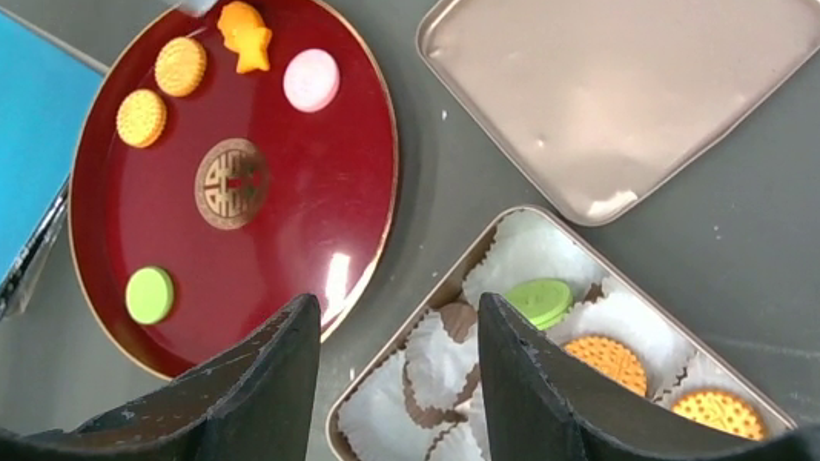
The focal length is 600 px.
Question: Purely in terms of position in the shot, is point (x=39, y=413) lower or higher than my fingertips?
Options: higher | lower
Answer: lower

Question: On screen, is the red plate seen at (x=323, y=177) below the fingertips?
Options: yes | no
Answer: no

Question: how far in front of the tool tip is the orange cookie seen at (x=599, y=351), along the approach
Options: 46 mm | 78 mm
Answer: 78 mm

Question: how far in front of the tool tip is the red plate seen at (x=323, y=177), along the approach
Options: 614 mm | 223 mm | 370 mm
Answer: 223 mm

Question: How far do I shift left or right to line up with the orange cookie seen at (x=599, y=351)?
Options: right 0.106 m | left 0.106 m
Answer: right 0.106 m

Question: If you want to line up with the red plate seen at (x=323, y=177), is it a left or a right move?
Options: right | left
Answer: left

